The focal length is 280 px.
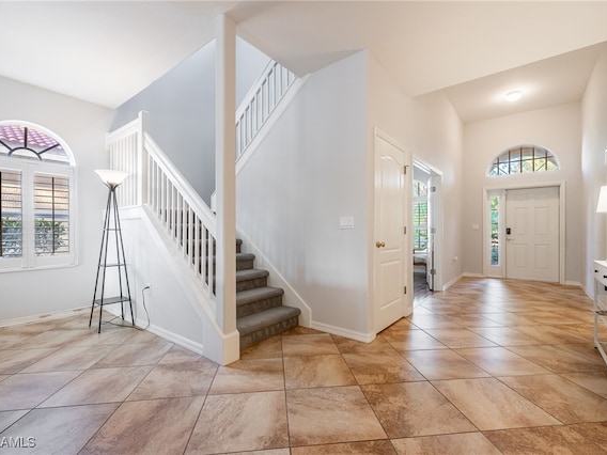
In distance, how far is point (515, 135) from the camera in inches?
235

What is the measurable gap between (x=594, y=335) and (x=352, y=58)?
3.38 meters

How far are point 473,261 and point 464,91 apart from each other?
11.7 ft

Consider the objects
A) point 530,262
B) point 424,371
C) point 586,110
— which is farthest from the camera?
point 530,262

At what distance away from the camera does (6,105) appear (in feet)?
10.4

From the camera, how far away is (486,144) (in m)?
6.27

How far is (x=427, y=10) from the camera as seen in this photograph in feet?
7.10

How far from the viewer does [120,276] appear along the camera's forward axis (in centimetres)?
323

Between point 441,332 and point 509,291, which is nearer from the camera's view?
point 441,332

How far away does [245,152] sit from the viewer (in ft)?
12.1

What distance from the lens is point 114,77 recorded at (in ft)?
10.4

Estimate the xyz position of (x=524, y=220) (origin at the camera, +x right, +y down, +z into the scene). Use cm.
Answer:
(462, -15, 592)

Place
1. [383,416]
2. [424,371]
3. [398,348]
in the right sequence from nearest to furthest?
[383,416], [424,371], [398,348]

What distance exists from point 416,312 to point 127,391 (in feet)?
10.5

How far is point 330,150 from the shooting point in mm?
2938

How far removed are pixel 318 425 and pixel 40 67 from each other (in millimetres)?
4206

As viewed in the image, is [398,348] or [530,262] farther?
[530,262]

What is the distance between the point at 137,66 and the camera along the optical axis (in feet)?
9.73

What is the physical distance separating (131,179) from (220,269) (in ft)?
6.65

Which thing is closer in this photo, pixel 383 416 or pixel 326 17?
pixel 383 416

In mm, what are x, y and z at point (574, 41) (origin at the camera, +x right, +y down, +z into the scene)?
(2454, -1691, 2561)

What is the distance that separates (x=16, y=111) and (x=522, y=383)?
5.53 meters

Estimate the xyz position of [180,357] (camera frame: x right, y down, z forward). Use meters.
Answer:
(-1.05, 1.10, 2.39)
